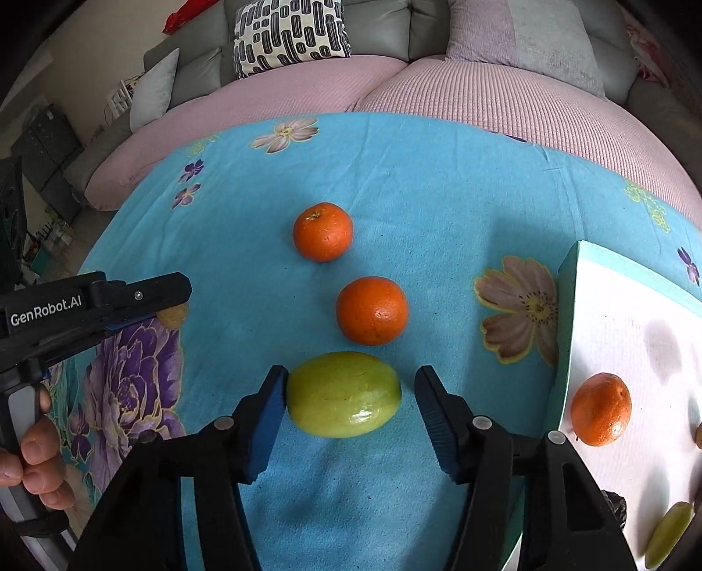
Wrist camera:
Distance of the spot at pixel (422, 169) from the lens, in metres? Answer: 0.195
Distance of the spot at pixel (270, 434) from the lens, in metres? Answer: 0.087
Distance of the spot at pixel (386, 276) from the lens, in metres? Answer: 0.157
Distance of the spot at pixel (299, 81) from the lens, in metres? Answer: 0.416
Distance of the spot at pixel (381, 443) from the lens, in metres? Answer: 0.113
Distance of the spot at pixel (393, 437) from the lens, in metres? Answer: 0.113
